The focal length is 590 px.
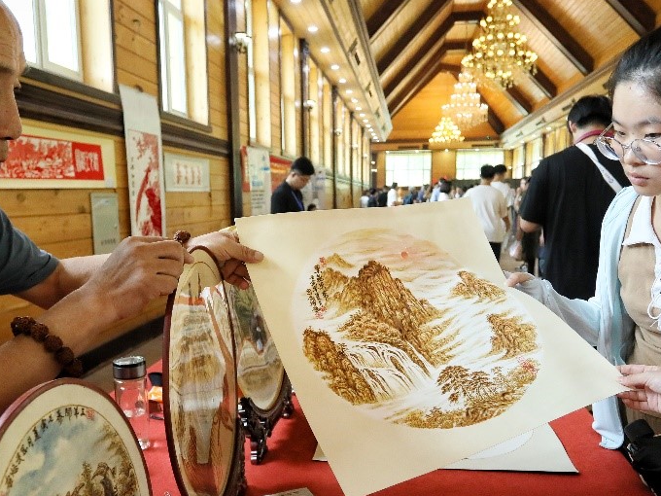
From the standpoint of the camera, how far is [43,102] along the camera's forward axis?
287 centimetres

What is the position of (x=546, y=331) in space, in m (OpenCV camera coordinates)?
(0.40, 0.16, 1.11)

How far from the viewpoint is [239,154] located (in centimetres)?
638

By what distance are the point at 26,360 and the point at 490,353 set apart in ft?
2.48

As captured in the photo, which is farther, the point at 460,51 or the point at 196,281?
the point at 460,51

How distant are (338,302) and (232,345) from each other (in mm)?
202

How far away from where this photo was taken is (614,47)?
11833mm

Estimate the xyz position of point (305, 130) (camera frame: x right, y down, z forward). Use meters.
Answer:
(-0.47, -2.04, 10.65)

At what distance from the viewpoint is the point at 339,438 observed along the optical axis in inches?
32.4

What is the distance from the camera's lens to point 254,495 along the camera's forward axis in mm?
998

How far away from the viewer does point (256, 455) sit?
1110mm

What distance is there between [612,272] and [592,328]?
0.47 feet

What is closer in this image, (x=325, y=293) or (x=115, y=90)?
(x=325, y=293)

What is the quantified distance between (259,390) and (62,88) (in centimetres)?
257

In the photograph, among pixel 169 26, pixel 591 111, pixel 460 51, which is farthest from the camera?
pixel 460 51

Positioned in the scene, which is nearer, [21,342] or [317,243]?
[21,342]

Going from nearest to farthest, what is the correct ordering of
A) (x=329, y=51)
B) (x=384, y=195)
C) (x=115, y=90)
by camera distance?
(x=115, y=90), (x=329, y=51), (x=384, y=195)

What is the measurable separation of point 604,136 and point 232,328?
3.21 feet

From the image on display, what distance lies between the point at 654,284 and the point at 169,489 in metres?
1.10

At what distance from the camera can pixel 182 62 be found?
17.5 feet

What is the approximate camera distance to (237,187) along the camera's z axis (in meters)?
6.39

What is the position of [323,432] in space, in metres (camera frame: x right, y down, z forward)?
(-0.01, 0.26, 0.82)

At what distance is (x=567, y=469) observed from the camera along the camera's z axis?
1.12 m
